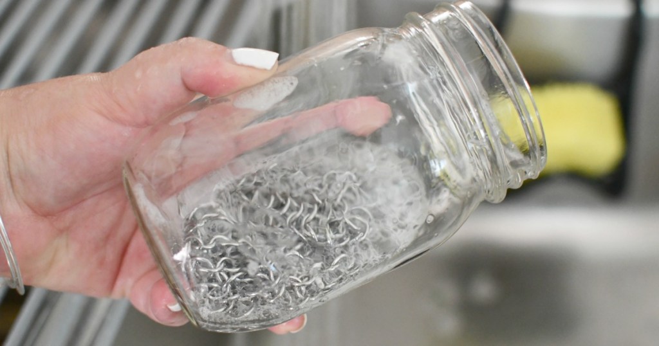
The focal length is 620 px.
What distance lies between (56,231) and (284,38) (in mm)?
324

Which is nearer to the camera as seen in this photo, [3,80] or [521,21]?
[3,80]

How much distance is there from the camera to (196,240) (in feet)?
1.02

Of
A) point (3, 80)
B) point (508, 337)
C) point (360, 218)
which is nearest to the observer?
point (360, 218)

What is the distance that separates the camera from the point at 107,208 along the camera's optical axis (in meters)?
0.45

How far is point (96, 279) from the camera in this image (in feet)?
1.48

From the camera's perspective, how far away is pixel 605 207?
779 millimetres

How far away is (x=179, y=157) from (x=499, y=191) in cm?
17

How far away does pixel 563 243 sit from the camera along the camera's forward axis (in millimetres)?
773

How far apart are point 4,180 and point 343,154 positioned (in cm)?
22

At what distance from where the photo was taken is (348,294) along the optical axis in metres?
0.71

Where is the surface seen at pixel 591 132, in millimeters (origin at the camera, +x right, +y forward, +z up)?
(319, 757, 50)

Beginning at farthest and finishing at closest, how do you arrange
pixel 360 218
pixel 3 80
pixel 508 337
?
1. pixel 508 337
2. pixel 3 80
3. pixel 360 218

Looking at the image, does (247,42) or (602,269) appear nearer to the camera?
(247,42)

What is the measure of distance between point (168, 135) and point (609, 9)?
589 mm

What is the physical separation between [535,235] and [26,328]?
1.94 ft

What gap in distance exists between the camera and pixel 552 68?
0.75m

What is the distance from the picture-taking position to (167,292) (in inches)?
16.3

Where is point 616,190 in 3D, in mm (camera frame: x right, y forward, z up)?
(355, 769, -21)

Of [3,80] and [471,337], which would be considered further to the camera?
[471,337]

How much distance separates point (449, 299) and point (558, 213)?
0.62 ft

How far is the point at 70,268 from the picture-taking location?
0.44 m

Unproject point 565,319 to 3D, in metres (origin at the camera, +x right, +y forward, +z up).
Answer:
(0.27, 0.71, -0.17)
